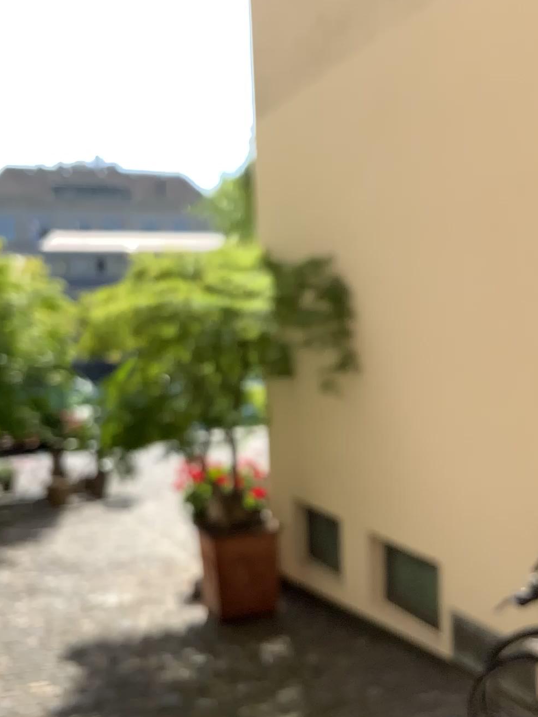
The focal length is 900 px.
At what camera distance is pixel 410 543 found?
447 centimetres

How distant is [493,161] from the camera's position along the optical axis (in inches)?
145

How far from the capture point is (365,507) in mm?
4944

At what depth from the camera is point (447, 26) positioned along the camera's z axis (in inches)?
156

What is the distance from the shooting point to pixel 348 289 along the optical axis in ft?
16.2

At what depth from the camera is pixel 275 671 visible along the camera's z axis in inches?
173

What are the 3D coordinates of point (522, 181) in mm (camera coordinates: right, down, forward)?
(976, -679, 3512)

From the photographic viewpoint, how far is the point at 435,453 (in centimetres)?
421

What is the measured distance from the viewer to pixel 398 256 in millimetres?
4443

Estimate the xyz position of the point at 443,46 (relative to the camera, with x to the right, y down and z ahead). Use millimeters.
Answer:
(761, -1355, 3998)

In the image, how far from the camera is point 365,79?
15.4ft

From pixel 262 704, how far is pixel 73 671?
1180mm

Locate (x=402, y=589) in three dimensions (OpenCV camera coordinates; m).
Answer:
(0.69, 1.19, 4.57)
